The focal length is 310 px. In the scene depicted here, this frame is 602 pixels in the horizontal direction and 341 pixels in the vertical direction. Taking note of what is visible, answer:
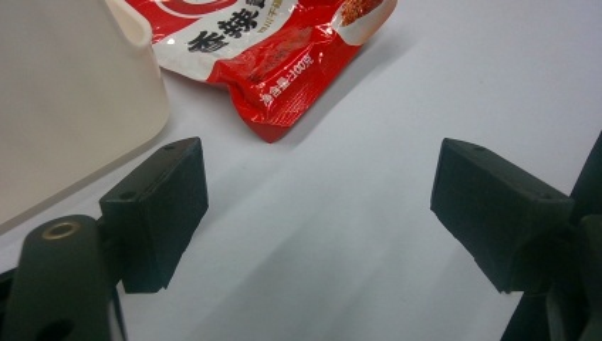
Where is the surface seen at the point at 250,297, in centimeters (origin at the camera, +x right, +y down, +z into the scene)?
(-1.9, 4.9, 11.8)

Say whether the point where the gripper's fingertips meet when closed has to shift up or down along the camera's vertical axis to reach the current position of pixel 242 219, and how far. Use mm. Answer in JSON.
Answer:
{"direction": "down", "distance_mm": 26}

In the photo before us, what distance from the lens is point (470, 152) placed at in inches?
3.56

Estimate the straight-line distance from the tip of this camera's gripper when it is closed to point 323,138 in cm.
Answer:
6.1

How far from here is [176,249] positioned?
0.265 feet

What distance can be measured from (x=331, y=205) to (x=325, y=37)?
95 millimetres

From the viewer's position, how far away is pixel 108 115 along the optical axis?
5.29 inches

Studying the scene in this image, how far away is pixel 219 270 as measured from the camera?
0.123 metres

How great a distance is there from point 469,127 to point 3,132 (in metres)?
0.216

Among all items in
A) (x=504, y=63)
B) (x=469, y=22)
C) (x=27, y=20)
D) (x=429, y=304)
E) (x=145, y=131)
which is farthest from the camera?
(x=469, y=22)

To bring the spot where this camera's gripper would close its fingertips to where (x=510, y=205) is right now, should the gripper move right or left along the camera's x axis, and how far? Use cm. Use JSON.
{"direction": "right", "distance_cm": 4.6}

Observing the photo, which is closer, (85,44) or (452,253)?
(85,44)

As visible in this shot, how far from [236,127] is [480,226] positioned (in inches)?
5.00

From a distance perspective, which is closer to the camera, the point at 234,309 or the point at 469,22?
the point at 234,309

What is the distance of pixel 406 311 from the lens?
11.7cm

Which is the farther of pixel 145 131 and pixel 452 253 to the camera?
pixel 145 131

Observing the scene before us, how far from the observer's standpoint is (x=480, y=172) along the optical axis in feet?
0.275

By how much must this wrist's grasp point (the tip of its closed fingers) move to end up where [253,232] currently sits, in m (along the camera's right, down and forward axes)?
(-0.025, 0.031, 0.026)

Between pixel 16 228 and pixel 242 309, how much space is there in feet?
0.342

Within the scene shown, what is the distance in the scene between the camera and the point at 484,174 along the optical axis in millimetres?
82

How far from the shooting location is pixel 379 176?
0.505 feet

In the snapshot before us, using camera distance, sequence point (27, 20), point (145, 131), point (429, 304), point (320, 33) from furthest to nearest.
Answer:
1. point (320, 33)
2. point (145, 131)
3. point (429, 304)
4. point (27, 20)

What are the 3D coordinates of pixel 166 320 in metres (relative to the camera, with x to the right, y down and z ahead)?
(-0.049, 0.054, 0.112)

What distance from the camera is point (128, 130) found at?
0.479 ft

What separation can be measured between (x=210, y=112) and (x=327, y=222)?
92mm

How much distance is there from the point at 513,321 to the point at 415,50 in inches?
6.93

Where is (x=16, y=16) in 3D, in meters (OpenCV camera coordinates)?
(-0.086, -0.047, 0.093)
